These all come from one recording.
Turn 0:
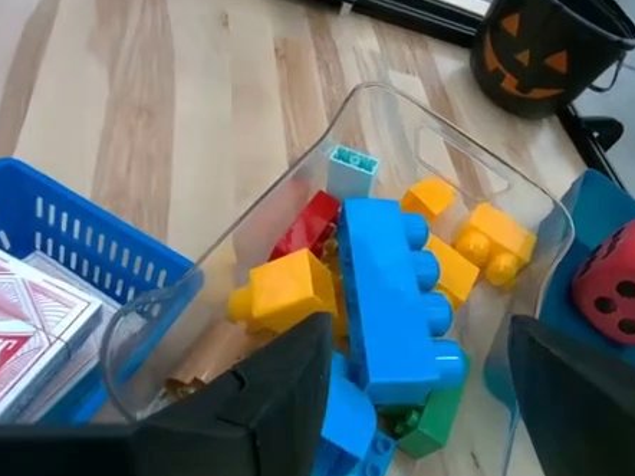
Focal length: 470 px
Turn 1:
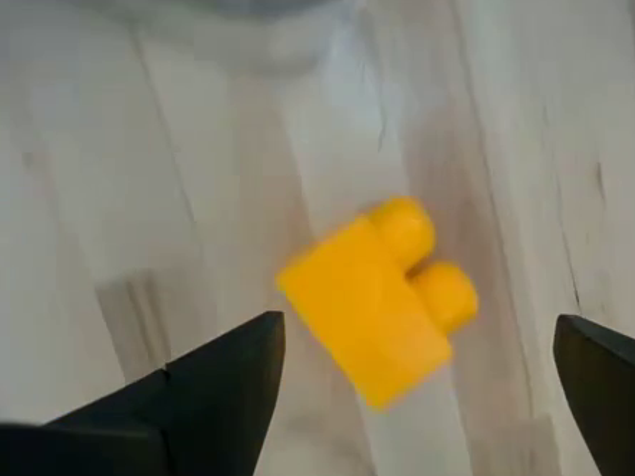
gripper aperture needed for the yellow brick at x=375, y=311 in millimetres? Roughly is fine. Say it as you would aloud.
Fifty-six millimetres.
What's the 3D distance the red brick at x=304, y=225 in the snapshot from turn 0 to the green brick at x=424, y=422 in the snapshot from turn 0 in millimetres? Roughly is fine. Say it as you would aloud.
One hundred forty millimetres.
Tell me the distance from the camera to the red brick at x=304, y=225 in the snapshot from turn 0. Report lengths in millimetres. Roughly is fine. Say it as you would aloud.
Three hundred millimetres.
